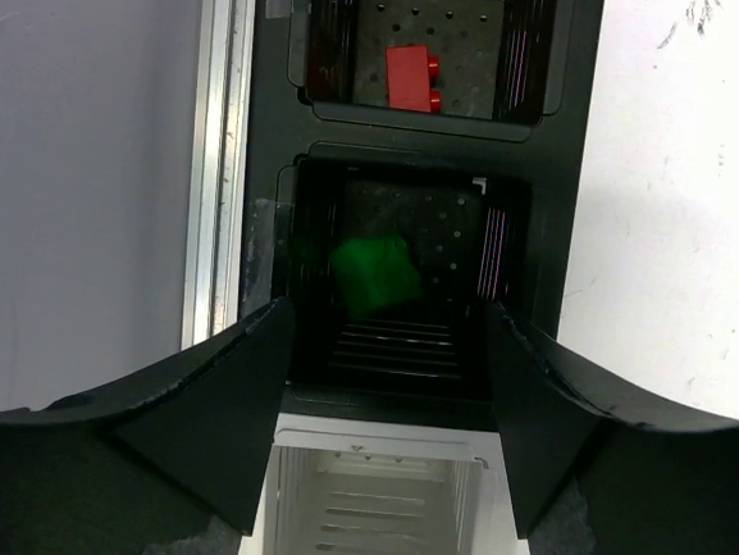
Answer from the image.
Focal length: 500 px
After the wrist spins the camera 360 degrees about its viewing axis, where does the black bin at (570, 171) appear, left or right? -> Right.
Would the left arm have the shorter reach to the black bin at (570, 171), if arms stood at the photo's left and right edges? -> No.
